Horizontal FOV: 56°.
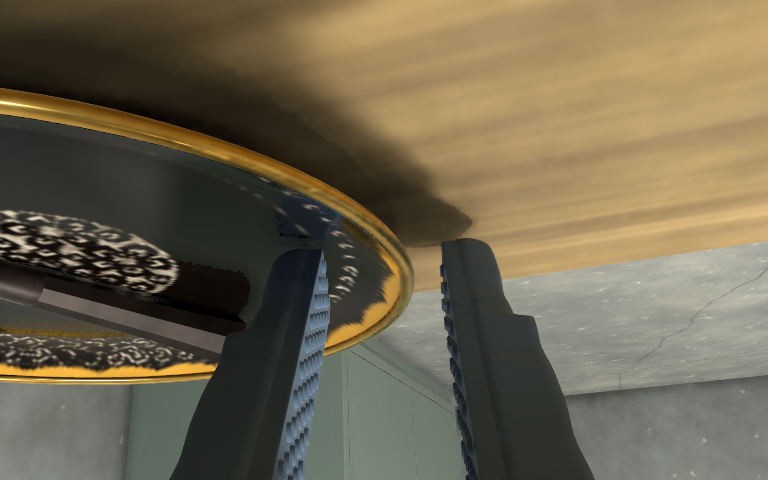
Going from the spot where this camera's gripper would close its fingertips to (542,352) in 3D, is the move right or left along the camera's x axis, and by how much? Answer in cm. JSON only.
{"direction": "right", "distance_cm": 2.5}

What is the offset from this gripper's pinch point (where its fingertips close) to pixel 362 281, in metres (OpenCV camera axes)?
(-0.005, 0.002, 0.014)

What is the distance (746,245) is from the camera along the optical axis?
1.143 meters

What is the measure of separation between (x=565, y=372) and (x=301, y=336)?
1.941m

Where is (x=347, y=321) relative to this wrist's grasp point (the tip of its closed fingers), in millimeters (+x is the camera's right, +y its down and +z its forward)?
(-10, 14, 38)

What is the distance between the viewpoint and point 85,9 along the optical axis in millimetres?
96

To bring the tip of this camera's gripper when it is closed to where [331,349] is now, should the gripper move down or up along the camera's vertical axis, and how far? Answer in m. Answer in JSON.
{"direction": "down", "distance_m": 0.024}

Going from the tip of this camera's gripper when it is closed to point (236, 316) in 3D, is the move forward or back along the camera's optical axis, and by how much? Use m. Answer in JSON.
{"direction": "forward", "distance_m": 0.044}

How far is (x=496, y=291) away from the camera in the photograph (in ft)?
0.457

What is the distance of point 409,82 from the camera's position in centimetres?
11.5

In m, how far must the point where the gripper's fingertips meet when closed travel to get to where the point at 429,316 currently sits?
1.268

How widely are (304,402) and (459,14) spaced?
0.068 meters

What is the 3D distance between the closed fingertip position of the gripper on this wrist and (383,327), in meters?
0.031

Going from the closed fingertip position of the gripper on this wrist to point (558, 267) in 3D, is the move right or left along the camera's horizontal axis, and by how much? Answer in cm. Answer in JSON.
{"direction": "right", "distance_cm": 4.7}

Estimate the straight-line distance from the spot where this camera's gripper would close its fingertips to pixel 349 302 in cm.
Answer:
3.1

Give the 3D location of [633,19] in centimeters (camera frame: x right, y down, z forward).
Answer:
(3.5, -3.1, 10.3)

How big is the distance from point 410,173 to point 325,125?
0.95 inches

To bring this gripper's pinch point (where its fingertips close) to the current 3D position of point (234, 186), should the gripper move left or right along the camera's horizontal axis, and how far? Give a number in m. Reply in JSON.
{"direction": "left", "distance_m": 0.028}

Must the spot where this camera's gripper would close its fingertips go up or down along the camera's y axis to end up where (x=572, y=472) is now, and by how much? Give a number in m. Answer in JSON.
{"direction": "down", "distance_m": 0.020}

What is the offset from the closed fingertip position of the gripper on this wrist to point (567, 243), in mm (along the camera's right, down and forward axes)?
(45, -8, 13)
